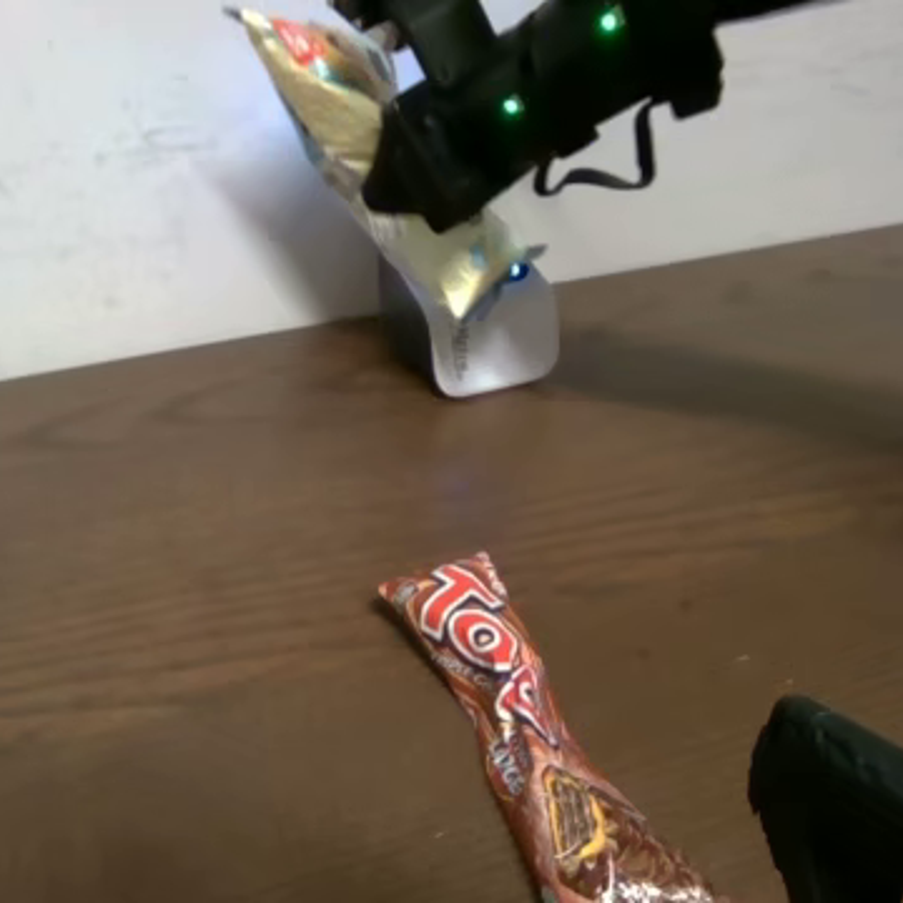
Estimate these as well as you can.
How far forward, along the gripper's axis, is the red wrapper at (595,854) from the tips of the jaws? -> 8.8 cm.
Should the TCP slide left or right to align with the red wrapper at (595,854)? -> Right.
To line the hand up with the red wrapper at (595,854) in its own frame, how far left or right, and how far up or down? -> Right: 7.0 cm / down: 13.4 cm.
